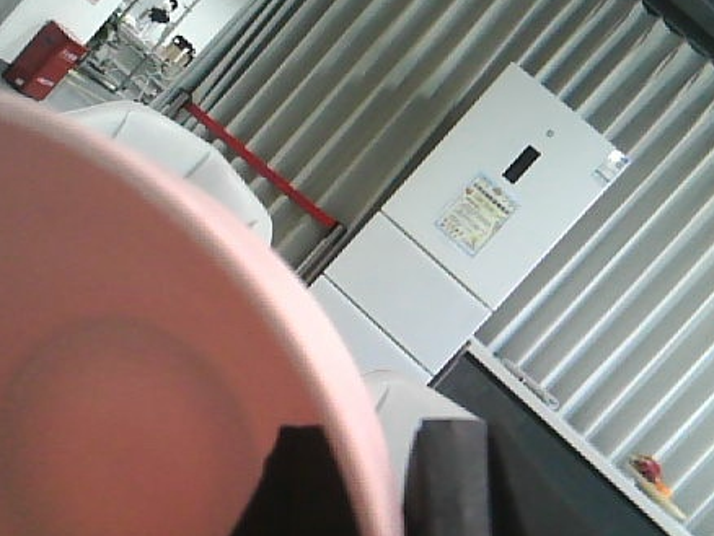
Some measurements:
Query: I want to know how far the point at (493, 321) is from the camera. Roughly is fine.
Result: 3.6 meters.
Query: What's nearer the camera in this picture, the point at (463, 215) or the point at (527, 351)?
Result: The point at (463, 215).
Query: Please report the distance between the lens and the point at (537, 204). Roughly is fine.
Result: 2.9 meters.
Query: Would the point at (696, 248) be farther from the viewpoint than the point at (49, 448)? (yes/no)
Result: Yes.
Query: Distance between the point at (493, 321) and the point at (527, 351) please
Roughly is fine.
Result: 0.2 meters.
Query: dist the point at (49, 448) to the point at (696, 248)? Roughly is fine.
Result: 3.7 meters.
